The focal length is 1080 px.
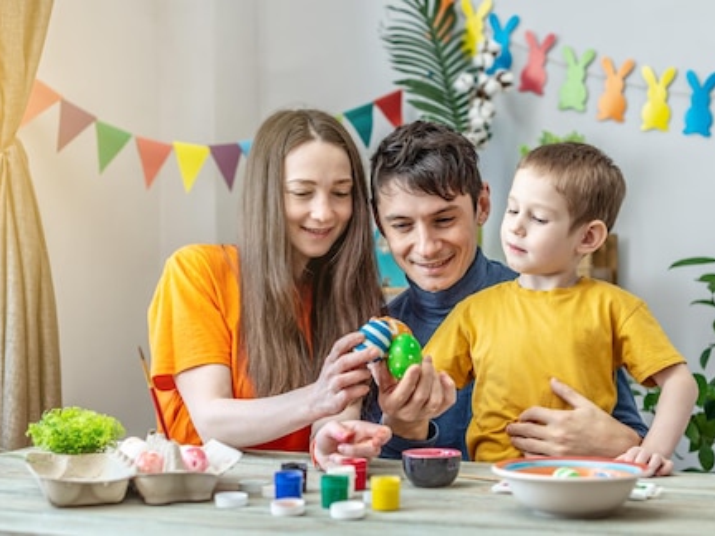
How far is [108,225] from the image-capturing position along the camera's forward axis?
3448mm

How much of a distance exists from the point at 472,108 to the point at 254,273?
1.74 m

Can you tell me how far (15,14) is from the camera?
9.39 feet

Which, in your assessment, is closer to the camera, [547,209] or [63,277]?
[547,209]

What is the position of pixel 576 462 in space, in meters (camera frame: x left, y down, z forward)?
(-0.29, 0.26, 1.42)

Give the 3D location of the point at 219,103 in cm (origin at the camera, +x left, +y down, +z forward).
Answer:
(48, -57, 375)

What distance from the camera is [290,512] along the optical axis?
4.35ft

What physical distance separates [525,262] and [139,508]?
2.55ft

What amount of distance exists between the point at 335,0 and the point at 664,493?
2858mm

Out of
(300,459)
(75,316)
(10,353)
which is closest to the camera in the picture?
(300,459)

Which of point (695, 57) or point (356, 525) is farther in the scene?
point (695, 57)

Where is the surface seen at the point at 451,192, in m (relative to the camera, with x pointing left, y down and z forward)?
(-0.18, -0.14, 2.06)

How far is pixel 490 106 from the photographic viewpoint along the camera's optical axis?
3.56 metres

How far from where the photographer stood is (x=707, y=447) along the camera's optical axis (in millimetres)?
3074

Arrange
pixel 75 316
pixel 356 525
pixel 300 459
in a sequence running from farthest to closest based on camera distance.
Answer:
pixel 75 316 → pixel 300 459 → pixel 356 525

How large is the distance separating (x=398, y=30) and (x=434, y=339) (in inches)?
86.1

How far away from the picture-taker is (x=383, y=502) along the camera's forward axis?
1.34 metres

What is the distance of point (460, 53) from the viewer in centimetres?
373

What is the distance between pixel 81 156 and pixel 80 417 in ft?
6.27

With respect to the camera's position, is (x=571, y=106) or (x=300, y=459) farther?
(x=571, y=106)

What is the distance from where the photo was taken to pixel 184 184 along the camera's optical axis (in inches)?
144

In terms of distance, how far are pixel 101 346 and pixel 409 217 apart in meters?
1.65

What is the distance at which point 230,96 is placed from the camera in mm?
3836
